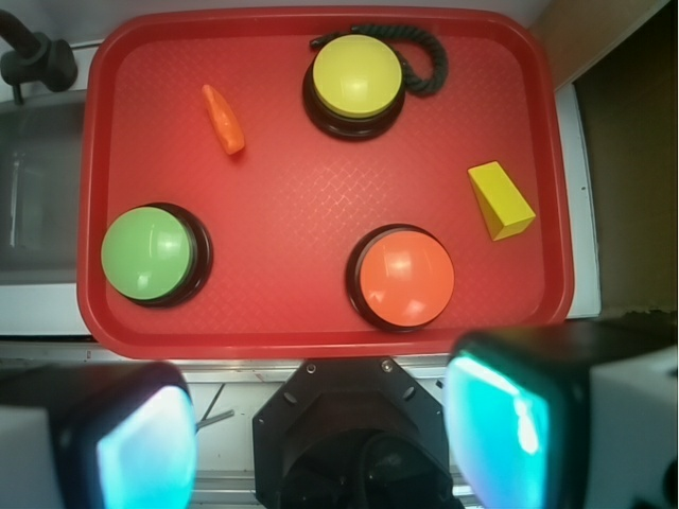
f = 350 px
the orange button at pixel (x=405, y=277) distance to camera: 26.1 cm.
sensor-to-yellow-topped button at pixel (x=357, y=80) distance: 28.7 cm.
range to the red tray at pixel (x=286, y=319): 30.1 cm.
straight-line distance the orange button at pixel (x=405, y=277) to the yellow-topped button at pixel (x=357, y=80): 16.8 cm.
measured depth of the pale green-topped button at pixel (x=152, y=256): 26.1 cm.
the yellow wedge block at pixel (x=500, y=200) distance from lens: 29.7 cm.
est. distance the pale green-topped button at pixel (x=152, y=256) to the red tray at pixel (x=286, y=319): 11.9 cm.
sensor-to-surface at (x=643, y=88) distance: 25.3 cm.
